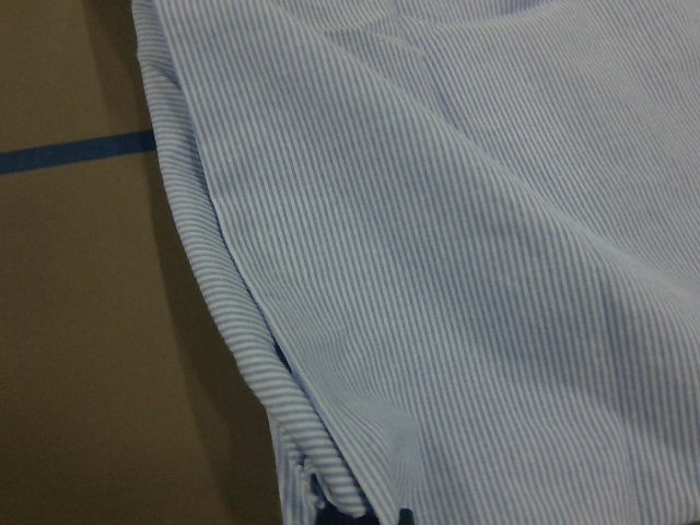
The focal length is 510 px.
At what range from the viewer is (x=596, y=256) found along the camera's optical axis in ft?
0.61

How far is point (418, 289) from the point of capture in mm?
193

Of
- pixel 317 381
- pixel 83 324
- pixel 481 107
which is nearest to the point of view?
pixel 317 381

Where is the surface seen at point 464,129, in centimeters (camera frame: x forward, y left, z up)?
(21.8, -4.9, 5.8)

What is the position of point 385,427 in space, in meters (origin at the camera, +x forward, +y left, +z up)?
(0.172, -0.012, -0.055)

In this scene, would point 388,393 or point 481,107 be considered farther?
point 481,107

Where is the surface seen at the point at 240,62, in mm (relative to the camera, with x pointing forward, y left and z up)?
(192, 42, 76)

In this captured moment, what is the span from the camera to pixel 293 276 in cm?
18.9

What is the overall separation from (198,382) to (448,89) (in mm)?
160

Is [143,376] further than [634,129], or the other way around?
[634,129]

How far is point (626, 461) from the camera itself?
18.6cm

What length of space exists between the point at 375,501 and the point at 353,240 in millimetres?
91

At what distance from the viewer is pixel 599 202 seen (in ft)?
0.72

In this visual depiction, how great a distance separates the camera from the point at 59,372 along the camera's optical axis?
0.19m

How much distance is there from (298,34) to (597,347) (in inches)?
6.32

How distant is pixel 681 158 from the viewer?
23.1 centimetres

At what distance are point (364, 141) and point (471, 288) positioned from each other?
6.8 cm

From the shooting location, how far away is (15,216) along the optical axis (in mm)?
201

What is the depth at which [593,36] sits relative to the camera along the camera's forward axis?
24.0cm

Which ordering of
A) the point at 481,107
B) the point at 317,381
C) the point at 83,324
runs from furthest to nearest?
the point at 481,107, the point at 83,324, the point at 317,381

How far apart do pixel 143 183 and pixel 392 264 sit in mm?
108

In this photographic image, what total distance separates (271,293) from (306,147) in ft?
0.19

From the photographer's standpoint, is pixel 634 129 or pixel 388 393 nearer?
pixel 388 393
